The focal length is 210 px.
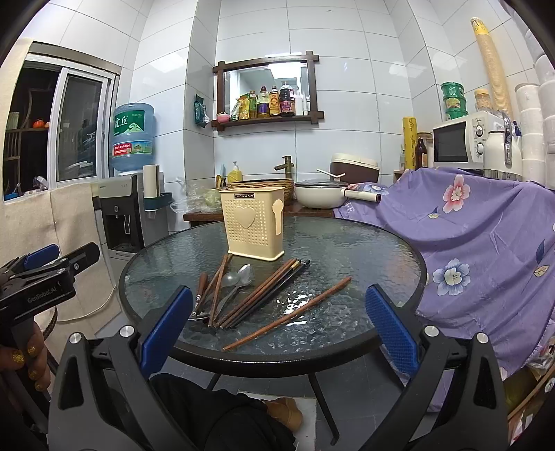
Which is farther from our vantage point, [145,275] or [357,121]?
[357,121]

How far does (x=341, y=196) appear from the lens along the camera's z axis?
99.4cm

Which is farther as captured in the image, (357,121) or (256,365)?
(357,121)

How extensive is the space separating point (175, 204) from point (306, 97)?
3.588ft

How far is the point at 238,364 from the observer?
0.192 meters

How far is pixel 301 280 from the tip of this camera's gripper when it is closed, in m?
0.262

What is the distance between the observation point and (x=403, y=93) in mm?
1150

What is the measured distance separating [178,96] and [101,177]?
27.03 inches

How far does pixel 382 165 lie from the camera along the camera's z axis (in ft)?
4.333

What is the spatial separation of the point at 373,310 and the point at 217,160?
1.551 m

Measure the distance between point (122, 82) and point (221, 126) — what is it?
0.855m

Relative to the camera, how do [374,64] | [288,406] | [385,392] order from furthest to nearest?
[374,64], [385,392], [288,406]

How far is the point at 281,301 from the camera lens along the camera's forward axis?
12.47 inches

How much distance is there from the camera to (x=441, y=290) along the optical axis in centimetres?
50.1

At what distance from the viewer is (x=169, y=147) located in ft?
3.562

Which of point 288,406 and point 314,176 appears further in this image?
point 314,176

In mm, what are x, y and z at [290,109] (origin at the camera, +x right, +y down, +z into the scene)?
(81, -726, 1207)

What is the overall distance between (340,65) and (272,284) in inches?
61.60

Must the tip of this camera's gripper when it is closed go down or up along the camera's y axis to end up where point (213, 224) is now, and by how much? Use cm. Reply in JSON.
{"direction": "up", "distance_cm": 3.7}

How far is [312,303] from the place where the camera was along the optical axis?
11.73 inches

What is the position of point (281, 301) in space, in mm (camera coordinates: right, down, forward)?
(6, 120, 317)

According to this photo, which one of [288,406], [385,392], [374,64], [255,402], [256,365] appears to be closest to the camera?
[256,365]

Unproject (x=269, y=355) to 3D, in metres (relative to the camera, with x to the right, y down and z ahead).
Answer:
(-0.009, 0.144, 0.203)

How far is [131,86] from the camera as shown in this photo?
1.016 meters

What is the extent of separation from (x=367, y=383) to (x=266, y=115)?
161.2cm

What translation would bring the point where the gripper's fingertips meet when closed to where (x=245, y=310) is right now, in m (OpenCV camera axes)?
(-0.047, 0.089, 0.163)

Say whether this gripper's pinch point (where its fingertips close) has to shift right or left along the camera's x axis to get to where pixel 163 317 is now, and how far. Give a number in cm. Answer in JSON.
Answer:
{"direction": "left", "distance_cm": 5.1}
